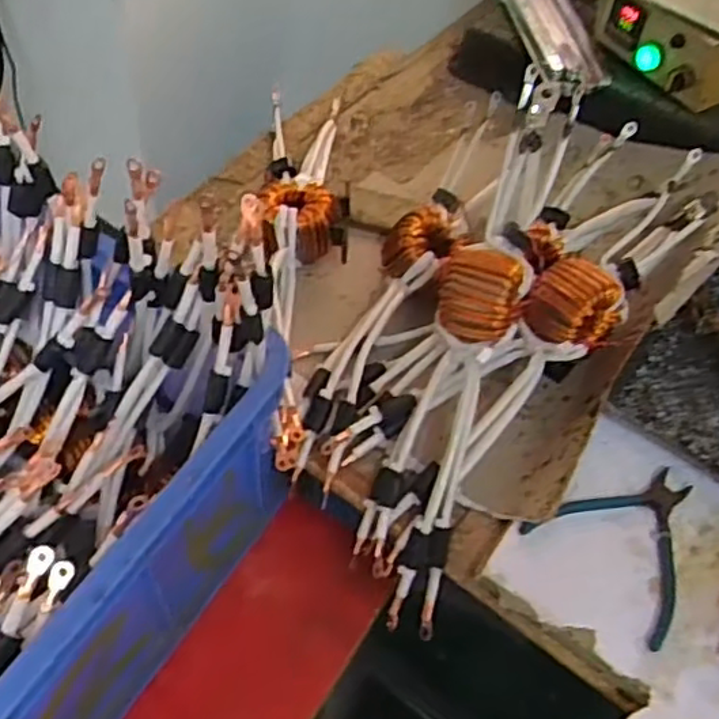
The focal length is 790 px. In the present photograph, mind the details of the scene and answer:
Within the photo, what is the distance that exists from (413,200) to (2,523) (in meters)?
0.548

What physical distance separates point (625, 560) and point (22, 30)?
1.379 m

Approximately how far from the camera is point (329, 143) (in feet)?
2.952

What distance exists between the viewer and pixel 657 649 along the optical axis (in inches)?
22.81

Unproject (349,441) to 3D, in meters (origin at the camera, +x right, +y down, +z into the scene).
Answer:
(-0.008, 0.071, 0.684)

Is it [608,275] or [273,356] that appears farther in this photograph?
[608,275]

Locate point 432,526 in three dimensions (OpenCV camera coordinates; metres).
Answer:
(0.060, 0.137, 0.641)

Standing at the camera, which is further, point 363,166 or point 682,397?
point 363,166

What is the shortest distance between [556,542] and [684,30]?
0.605 meters

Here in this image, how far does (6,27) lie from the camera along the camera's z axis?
1.436m

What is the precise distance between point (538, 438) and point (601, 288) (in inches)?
5.57

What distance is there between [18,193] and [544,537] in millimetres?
509

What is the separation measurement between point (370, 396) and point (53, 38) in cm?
108.3

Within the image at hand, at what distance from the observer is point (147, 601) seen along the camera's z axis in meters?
0.581

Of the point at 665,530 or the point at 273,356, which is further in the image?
the point at 665,530

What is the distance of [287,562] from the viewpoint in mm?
691

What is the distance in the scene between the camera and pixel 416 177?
921mm

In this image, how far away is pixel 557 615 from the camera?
59.2cm

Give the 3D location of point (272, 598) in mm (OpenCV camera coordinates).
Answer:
(-75, 206, 679)

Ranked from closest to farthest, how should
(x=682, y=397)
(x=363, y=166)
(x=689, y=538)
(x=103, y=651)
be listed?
(x=103, y=651) → (x=689, y=538) → (x=682, y=397) → (x=363, y=166)

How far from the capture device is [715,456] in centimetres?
68.4

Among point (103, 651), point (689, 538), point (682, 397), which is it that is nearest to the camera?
point (103, 651)

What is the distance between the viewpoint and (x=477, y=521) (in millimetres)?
661
